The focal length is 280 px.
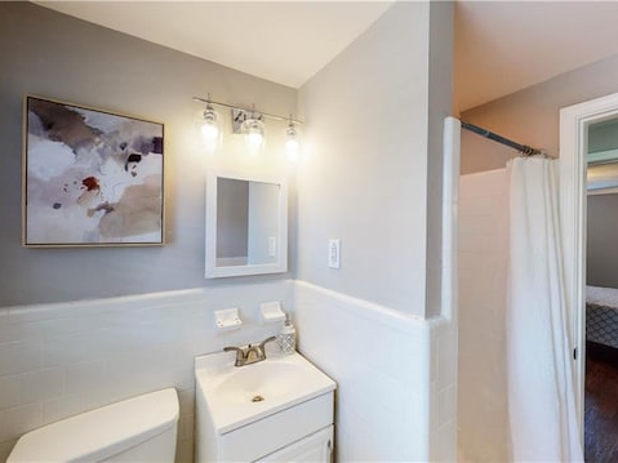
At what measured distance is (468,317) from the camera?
167 cm

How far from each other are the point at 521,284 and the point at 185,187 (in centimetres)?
170

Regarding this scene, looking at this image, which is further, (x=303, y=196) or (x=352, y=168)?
(x=303, y=196)

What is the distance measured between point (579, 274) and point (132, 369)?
2.11 meters

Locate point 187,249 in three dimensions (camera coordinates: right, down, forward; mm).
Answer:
(-582, 86, 1360)

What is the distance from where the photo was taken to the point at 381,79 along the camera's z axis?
3.53 feet

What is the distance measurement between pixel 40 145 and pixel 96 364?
891 millimetres

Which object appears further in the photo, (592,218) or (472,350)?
(592,218)

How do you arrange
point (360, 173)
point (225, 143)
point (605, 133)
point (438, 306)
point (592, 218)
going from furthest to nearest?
point (592, 218) > point (605, 133) > point (225, 143) > point (360, 173) > point (438, 306)

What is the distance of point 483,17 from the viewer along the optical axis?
103 centimetres

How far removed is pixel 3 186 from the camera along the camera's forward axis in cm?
104

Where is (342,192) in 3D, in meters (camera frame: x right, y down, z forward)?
(0.16, -0.18, 1.27)

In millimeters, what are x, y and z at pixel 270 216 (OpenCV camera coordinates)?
(-213, -89, 1573)

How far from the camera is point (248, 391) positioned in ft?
4.54

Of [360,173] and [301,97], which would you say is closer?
[360,173]

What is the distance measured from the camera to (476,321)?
1.63 meters

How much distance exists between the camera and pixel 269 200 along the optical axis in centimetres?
156

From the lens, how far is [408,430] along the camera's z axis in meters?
0.94

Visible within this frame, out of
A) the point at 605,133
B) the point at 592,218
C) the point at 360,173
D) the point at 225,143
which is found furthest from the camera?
the point at 592,218

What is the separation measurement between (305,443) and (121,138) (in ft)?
4.91

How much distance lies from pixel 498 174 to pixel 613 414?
235 cm

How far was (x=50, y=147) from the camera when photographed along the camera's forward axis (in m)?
1.08

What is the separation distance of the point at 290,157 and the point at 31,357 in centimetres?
140
